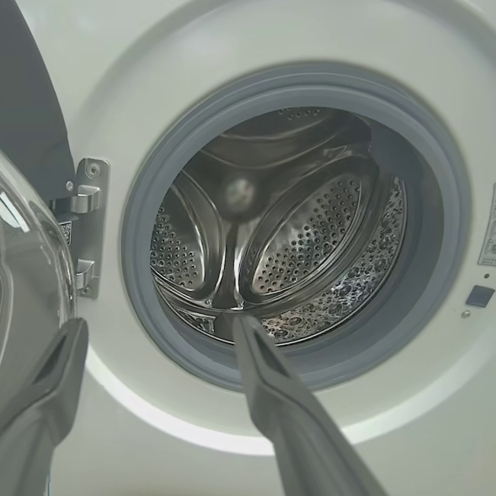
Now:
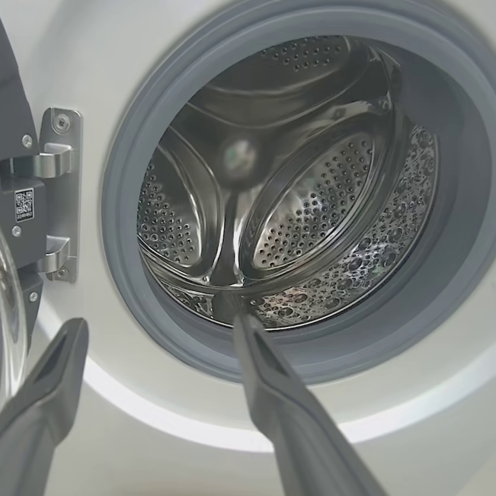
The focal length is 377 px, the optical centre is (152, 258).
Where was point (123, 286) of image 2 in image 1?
[137, 302]
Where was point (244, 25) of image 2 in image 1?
[238, 99]
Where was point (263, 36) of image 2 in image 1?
[252, 107]
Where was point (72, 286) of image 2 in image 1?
[94, 302]
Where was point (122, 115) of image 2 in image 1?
[141, 164]
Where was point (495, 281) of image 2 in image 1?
[455, 304]
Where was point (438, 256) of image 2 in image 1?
[407, 282]
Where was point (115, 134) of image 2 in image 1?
[135, 179]
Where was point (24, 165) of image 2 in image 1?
[64, 204]
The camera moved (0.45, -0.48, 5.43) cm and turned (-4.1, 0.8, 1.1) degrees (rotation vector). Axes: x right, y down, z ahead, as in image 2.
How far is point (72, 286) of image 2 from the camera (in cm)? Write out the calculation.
In image 1: (94, 302)
Lens distortion: small
Corrected for the turn = (94, 302) rotated by (4.1, -0.8, -1.1) degrees = (90, 276)
Parallax in x = 90 - 72 = 18 px
Pixels from centre = 90 - 152 = -62 px
Depth = (focal length · move right - pixels from centre · move ahead) / parallax = (377 · 0.45 - (-62) · 5.43) / 18 = (169.65 - (-336.66)) / 18 = 506.31 / 18 = 28.1 cm
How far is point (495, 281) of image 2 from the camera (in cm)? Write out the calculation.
In image 1: (455, 304)
Lens distortion: too large to triangulate
Depth ≈ 27.2 cm
